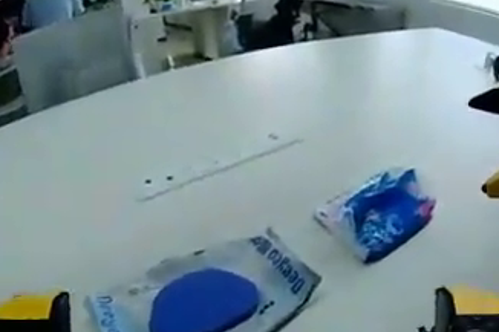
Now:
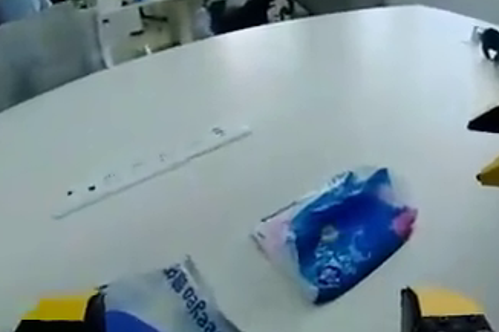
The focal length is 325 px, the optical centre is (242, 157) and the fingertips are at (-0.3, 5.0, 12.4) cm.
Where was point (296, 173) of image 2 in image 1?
[342, 172]
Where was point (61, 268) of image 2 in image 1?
[148, 241]
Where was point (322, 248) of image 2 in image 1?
[368, 224]
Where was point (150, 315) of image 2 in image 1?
[243, 271]
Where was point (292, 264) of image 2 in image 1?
[350, 233]
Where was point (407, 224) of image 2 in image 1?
[428, 210]
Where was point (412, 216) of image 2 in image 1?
[432, 205]
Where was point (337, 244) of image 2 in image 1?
[378, 221]
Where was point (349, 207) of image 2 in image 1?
[386, 196]
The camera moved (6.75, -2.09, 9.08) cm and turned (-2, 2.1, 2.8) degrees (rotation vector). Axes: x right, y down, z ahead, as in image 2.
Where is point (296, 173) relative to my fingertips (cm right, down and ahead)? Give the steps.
Match in image 1: (342, 172)
Lens distortion: too large to triangulate
Depth by eye: about 38.0 cm
Right of the camera = (x - centre x) * depth / focal length = (296 - 242) * 38.0 / 325 = 6.3 cm
Down from the camera = (y - centre y) * depth / focal length = (173 - 157) * 38.0 / 325 = 1.9 cm
Offset = (right, down, depth) - fingertips = (6.3, 1.9, 38.0) - (-0.3, 5.0, 12.4) = (6.6, -3.1, 25.6) cm
Between the fingers? no
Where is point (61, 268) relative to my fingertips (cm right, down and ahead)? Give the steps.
Match in image 1: (148, 241)
Lens distortion: too large to triangulate
Depth by eye: about 28.5 cm
Right of the camera: about -18.7 cm
Down from the camera: about 11.4 cm
Offset = (right, down, depth) - fingertips = (-18.7, 11.4, 28.5) - (-0.3, 5.0, 12.4) = (-18.4, 6.4, 16.1) cm
Between the fingers? no
